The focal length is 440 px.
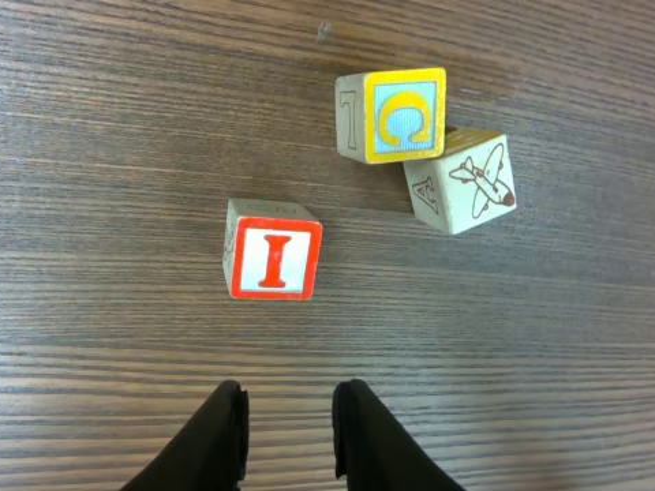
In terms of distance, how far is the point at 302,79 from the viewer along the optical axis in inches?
6.53

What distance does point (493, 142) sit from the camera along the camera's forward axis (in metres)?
0.163

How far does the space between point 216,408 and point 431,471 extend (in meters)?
0.038

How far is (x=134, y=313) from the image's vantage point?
173 millimetres

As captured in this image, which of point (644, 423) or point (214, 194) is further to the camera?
point (644, 423)

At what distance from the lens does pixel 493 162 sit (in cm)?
16.5

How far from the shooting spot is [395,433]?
2.77 inches

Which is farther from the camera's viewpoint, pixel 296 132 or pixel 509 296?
pixel 509 296

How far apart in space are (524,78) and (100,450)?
245mm

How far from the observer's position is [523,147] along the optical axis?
0.667 feet

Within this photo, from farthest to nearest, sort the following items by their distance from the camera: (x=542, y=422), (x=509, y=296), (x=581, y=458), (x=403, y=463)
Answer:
(x=581, y=458), (x=542, y=422), (x=509, y=296), (x=403, y=463)

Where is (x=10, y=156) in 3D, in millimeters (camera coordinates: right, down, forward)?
(-109, -31, 144)

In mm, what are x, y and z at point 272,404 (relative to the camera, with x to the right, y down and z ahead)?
(-26, 75, 206)

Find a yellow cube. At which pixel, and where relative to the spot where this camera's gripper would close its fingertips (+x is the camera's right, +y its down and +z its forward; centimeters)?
(396,116), offset (3.0, -7.7, 5.5)

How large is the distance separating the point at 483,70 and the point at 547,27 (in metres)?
0.033

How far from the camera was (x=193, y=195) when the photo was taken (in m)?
0.166

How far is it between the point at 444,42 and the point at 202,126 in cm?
10.0

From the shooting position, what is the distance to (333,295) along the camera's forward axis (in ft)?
0.649
